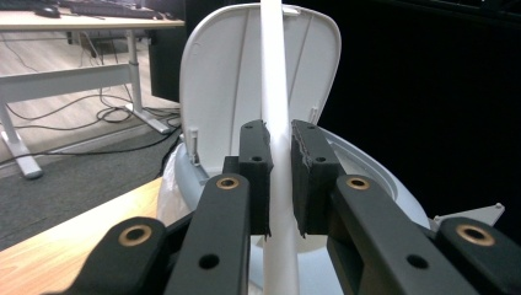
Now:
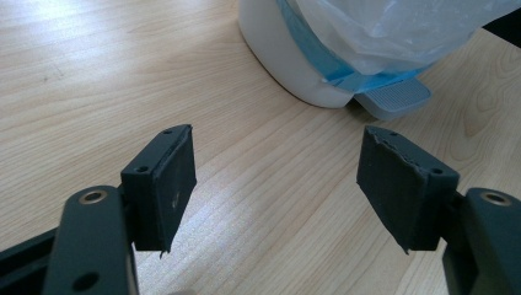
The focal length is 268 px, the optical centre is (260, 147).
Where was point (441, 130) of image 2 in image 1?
out of view
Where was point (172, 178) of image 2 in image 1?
on the gripper
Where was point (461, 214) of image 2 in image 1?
on the gripper
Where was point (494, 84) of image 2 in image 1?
out of view
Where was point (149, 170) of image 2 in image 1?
on the gripper
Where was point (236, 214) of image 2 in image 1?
out of view
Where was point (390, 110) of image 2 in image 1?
out of view
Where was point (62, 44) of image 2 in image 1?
out of view
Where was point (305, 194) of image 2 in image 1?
out of view
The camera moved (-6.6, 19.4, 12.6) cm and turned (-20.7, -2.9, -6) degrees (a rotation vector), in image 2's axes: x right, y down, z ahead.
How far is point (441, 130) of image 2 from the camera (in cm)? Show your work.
Match in image 1: out of view, so can't triangulate
Depth ~ 25.7 cm
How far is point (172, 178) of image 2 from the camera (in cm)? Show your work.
Match in image 1: it moves with the camera, so can't triangulate
Depth ~ 8.4 cm
